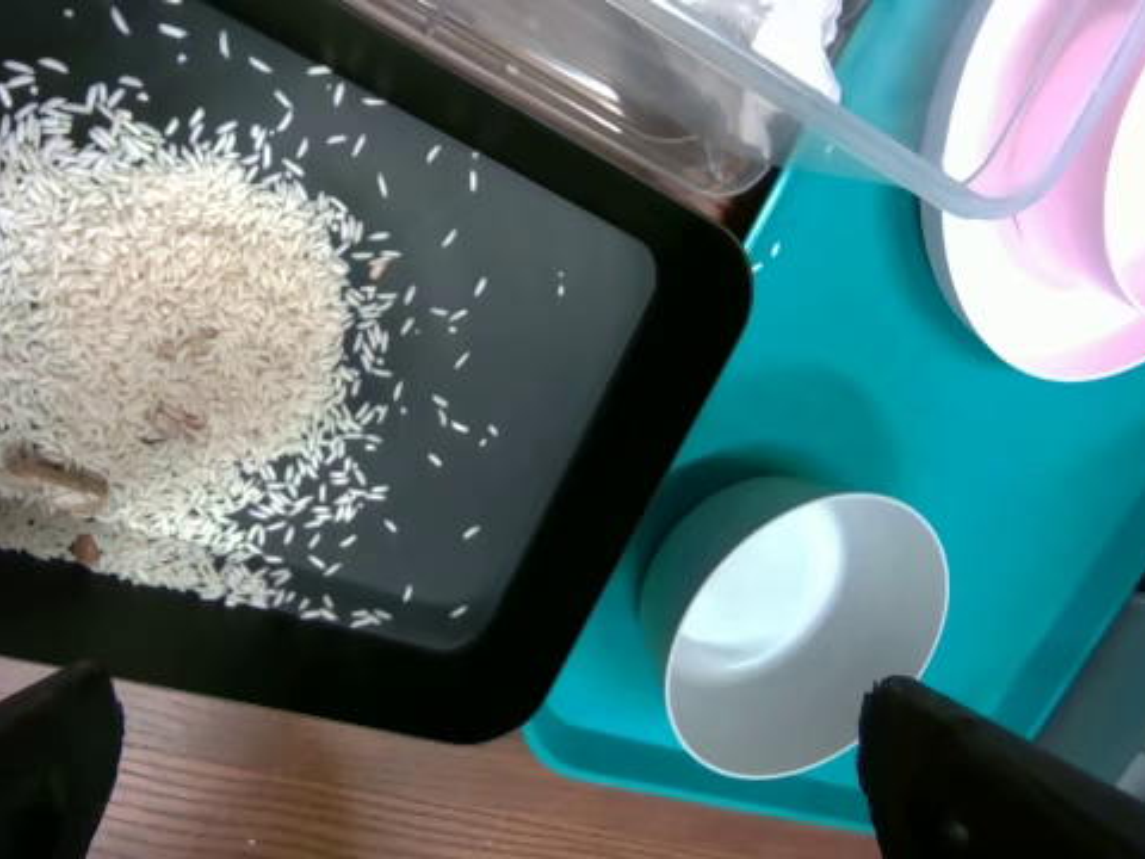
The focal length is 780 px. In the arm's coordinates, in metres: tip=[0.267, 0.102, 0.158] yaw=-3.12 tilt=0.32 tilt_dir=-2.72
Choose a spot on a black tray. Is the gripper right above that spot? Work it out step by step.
Black tray: at (599, 354)
Going straight down, the gripper lands at: (338, 372)
Offset right in the image ~ 0.090 m
Offset up in the image ~ 0.000 m
Image right, in the arm's axes = (cos(yaw), sin(yaw)) = (cos(-3.12), sin(-3.12)) = (-1.000, -0.022)
Image up, in the arm's axes = (-sin(yaw), cos(yaw)) = (0.022, -1.000)
Move = offset right * image right + offset up * image up = 0.090 * (-1.000, -0.022) + 0.000 * (0.022, -1.000) = (-0.090, -0.002) m
Target = tip + move = (0.267, 0.102) + (-0.090, -0.002) = (0.177, 0.100) m
Distance to move = sqrt((-0.090)**2 + (-0.002)**2) = 0.090 m
Lined up (within 0.02 m)? 0.090 >= 0.02, so no
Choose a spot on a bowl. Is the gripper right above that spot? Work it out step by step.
Bowl: at (795, 581)
Going straight down, the gripper lands at: (338, 372)
Offset right in the image ~ 0.185 m
Offset up in the image ~ -0.103 m
Image right, in the arm's axes = (cos(yaw), sin(yaw)) = (cos(-3.12), sin(-3.12)) = (-1.000, -0.022)
Image up, in the arm's axes = (-sin(yaw), cos(yaw)) = (0.022, -1.000)
Move = offset right * image right + offset up * image up = 0.185 * (-1.000, -0.022) + (-0.103) * (0.022, -1.000) = (-0.187, 0.099) m
Target = tip + move = (0.267, 0.102) + (-0.187, 0.099) = (0.080, 0.201) m
Distance to move = sqrt((-0.187)**2 + 0.099**2) = 0.212 m
Lined up (within 0.02 m)? 0.212 >= 0.02, so no
